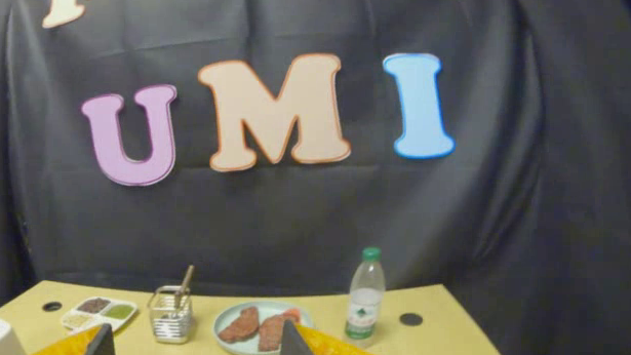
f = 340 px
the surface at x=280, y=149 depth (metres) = 0.856
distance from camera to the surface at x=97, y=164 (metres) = 0.835
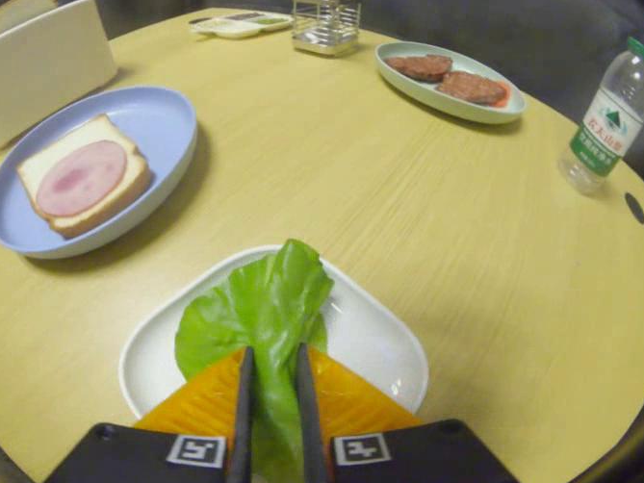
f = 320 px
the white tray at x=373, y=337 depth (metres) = 0.173
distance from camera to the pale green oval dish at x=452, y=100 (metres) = 0.273
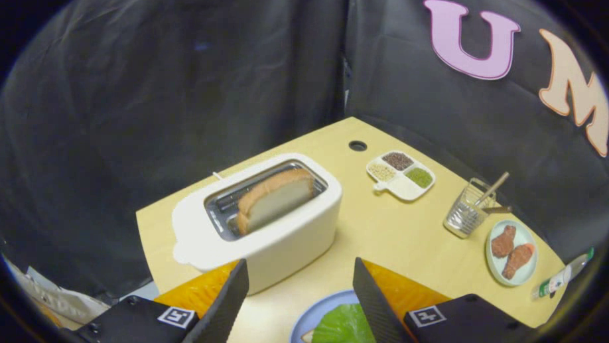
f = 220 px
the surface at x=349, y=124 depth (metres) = 0.786
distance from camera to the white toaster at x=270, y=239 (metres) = 0.224
